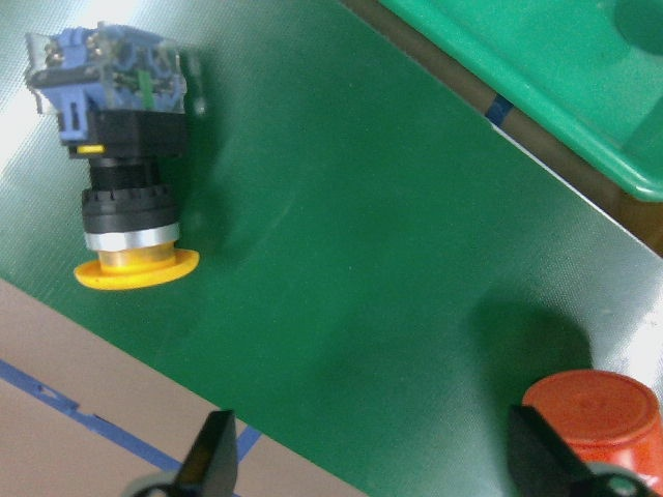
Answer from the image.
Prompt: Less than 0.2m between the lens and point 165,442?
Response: Nope

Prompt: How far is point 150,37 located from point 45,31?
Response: About 42mm

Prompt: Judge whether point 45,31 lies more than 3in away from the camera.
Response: Yep

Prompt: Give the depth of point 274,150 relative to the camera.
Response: About 173mm

